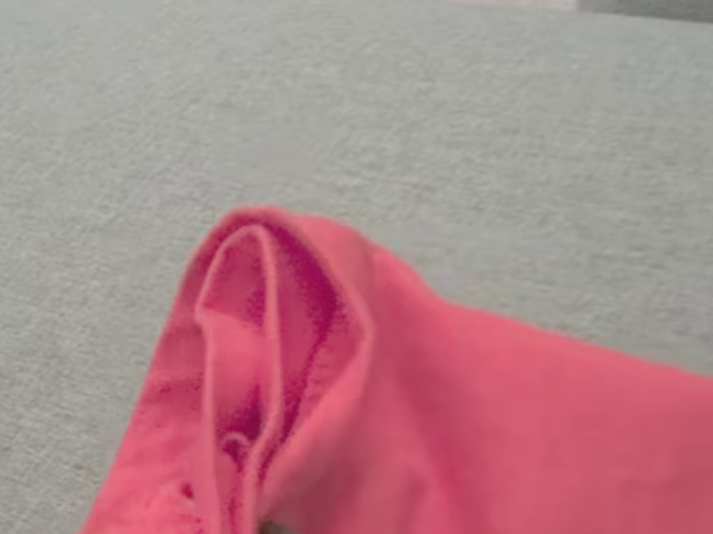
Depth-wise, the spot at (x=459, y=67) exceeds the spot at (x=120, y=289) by 59 mm.
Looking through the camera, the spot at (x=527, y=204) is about 265 mm away.
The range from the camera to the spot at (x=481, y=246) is 254 mm.
